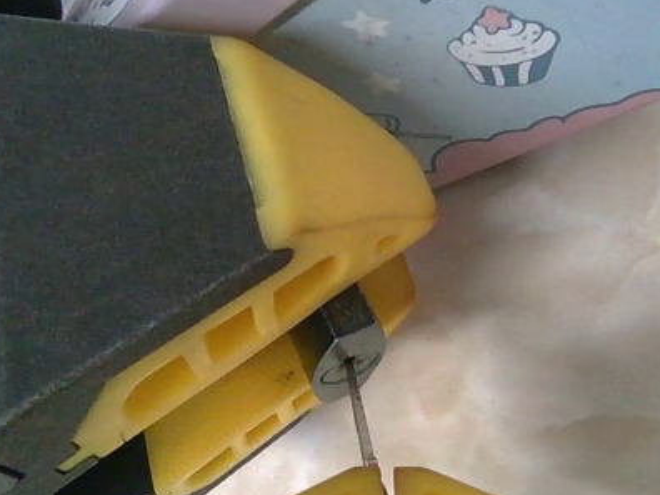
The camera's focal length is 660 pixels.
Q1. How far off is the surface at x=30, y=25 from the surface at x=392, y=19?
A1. Approx. 5.1 cm

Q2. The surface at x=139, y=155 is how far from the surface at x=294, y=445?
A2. Approx. 10.5 cm

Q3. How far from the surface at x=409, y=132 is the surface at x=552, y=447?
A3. Approx. 6.5 cm

